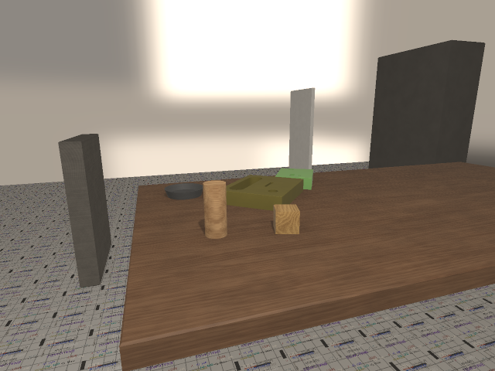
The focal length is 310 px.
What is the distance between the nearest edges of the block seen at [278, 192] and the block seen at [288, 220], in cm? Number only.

7.4

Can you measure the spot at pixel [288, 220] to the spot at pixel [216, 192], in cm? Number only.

12.2

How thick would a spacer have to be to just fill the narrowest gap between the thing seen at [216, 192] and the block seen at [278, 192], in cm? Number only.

13.2

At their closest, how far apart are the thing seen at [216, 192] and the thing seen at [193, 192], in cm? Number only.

19.7

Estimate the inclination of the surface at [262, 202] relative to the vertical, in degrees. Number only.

0

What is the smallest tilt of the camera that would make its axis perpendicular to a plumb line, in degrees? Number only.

14

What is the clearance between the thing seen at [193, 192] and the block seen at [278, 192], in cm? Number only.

6.1

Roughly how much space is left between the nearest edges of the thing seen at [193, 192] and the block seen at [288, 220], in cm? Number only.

23.6

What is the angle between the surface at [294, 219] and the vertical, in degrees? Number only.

0

